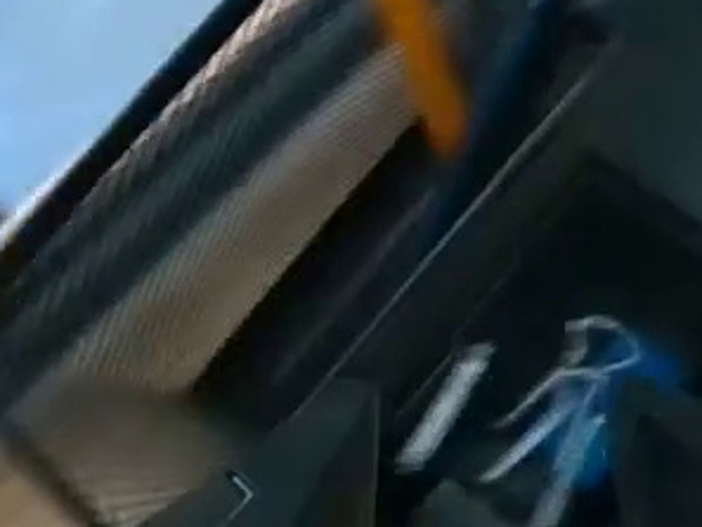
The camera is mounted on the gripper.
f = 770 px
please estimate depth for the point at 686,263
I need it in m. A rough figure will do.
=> I'd estimate 0.19 m.
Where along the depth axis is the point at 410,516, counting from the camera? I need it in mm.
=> 185 mm.
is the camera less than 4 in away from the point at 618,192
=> No.
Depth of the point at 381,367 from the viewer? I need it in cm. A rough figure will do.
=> The camera is 18 cm from the point at 381,367.
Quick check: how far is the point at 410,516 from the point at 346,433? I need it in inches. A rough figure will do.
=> Approximately 4 in.
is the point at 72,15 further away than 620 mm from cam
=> Yes.
